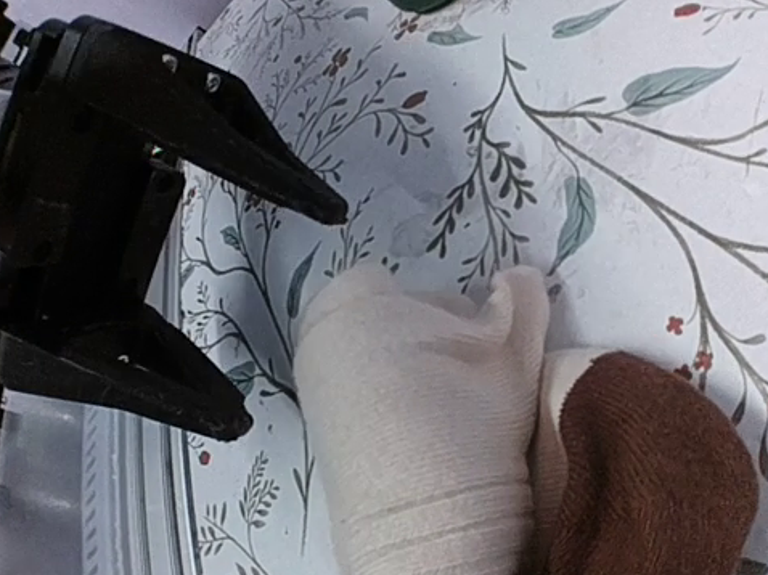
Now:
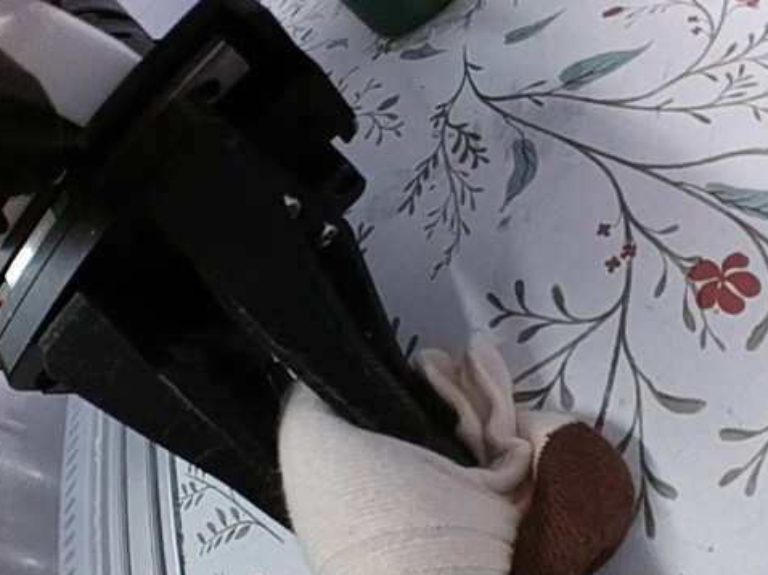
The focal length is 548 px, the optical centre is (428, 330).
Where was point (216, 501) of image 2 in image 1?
[236, 556]
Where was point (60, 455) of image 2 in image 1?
[80, 457]
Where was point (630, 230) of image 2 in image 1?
[707, 331]
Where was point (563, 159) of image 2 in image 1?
[627, 214]
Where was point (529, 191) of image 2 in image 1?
[585, 253]
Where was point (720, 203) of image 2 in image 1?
out of view
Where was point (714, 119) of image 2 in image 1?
out of view
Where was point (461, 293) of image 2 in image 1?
hidden
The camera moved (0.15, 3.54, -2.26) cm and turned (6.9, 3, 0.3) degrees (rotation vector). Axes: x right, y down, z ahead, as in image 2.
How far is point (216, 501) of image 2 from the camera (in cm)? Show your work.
Same point in image 1: (236, 556)
Lens distortion: too large to triangulate
Depth ≈ 17.2 cm
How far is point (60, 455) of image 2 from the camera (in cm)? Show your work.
Same point in image 1: (80, 457)
Lens distortion: too large to triangulate
Depth ≈ 29.3 cm
